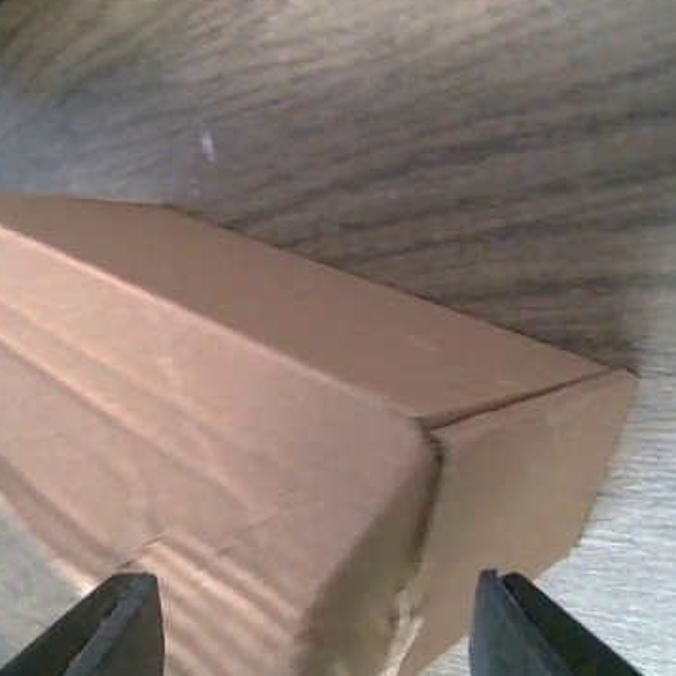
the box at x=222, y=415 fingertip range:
4.3 cm.
